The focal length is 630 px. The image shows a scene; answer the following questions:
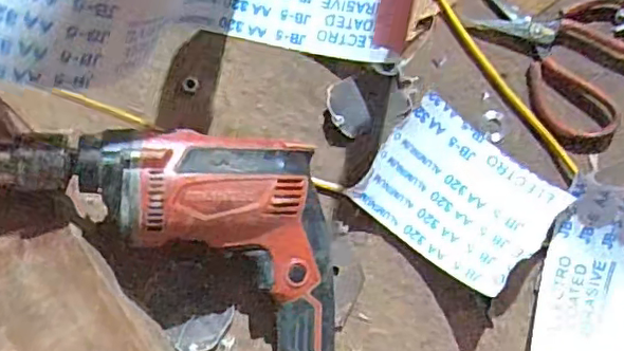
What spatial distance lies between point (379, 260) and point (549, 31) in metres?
0.23

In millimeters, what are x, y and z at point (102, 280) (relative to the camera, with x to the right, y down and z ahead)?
(-151, 76, 451)

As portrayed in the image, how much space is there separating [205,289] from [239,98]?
16.0 centimetres

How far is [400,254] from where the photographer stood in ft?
1.68

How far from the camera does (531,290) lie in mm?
505

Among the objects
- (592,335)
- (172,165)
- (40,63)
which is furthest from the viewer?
(592,335)

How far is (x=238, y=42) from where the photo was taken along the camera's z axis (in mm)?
522

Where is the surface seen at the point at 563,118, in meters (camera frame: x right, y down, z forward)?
(0.204, -0.046, 0.511)

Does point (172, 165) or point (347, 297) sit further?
point (347, 297)

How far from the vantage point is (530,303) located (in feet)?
1.66

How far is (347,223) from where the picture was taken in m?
0.51

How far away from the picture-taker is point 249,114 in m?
0.52

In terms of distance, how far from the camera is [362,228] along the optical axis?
0.51 meters

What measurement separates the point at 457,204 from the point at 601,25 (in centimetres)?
18.8

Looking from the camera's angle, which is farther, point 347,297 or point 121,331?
point 347,297

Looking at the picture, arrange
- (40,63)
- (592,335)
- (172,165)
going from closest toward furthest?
(40,63) → (172,165) → (592,335)

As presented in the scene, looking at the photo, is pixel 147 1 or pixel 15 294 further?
pixel 15 294

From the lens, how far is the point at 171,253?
51.3cm

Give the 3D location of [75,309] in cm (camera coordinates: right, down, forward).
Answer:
(-17.0, 9.6, 45.1)

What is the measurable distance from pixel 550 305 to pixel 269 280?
0.23 m

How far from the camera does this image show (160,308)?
0.51m

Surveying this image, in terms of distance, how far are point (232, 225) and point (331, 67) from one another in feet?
0.53

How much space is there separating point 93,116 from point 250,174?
0.16 m
